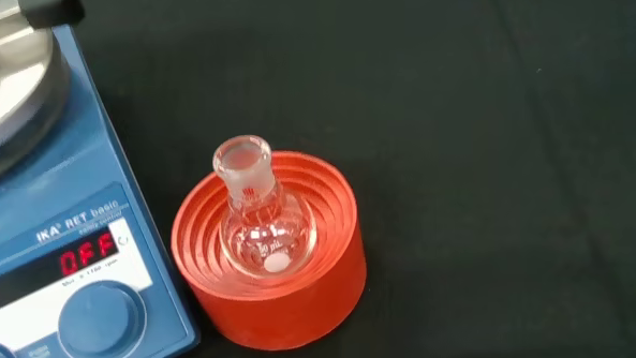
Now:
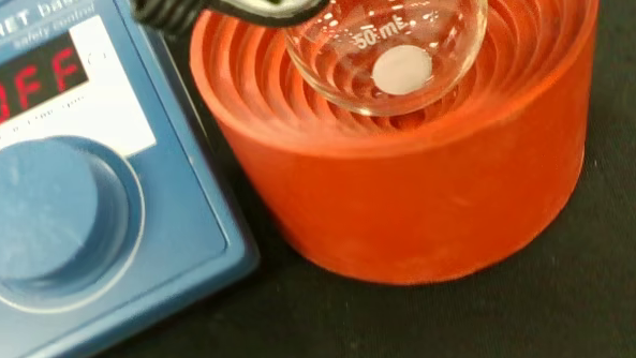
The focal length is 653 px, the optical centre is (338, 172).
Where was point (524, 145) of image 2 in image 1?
[319, 291]
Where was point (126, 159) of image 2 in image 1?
[138, 292]
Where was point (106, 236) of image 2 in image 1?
[130, 331]
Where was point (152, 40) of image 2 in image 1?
[150, 230]
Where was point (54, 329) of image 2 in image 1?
out of view
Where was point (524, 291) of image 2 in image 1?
[327, 353]
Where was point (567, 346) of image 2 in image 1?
out of view
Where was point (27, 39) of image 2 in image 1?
[86, 228]
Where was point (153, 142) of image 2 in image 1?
[151, 283]
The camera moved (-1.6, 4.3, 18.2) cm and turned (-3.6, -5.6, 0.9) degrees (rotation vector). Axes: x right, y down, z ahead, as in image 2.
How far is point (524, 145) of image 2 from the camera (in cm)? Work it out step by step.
In image 1: (319, 291)
Lens distortion: small
Without the rotation = (319, 291) rotated by (3.6, 5.6, -0.9) degrees = (384, 249)
Shift in x = 384 - 524 = -140 px
Pixels from centre = 384 - 338 = 46 px
Depth = (focal length * move right - pixels from centre * move ahead) / shift = (653 * (-1.6) - 46 * 18.2) / (-140) = (-1044.8 - 837.2) / (-140) = -1882 / (-140) = 13.4 cm
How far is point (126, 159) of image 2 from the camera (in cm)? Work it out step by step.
In image 1: (138, 292)
Lens distortion: small
Without the rotation = (138, 292) rotated by (3.6, 5.6, -0.9) degrees = (209, 250)
Shift in y = 250 - 159 = 91 px
Pixels from centre = 250 - 172 = 78 px
Depth = (focal length * move down - pixels from centre * move ahead) / shift = (653 * 4.3 - 78 * 18.2) / 91 = (2807.9 - 1419.6) / 91 = 1388.3 / 91 = 15.3 cm
